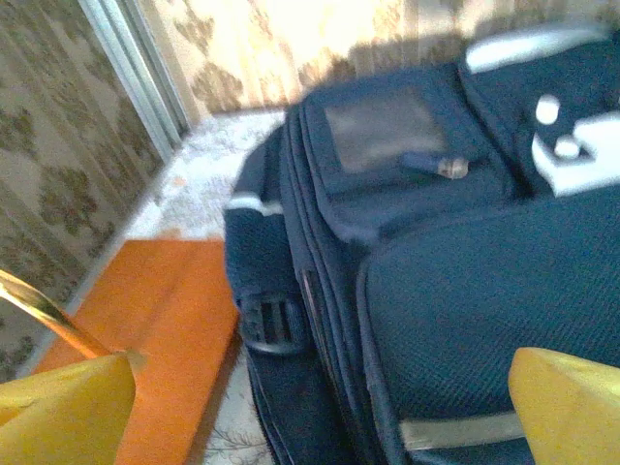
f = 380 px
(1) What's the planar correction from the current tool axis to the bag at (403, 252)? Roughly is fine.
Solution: right: 4 centimetres; down: 2 centimetres
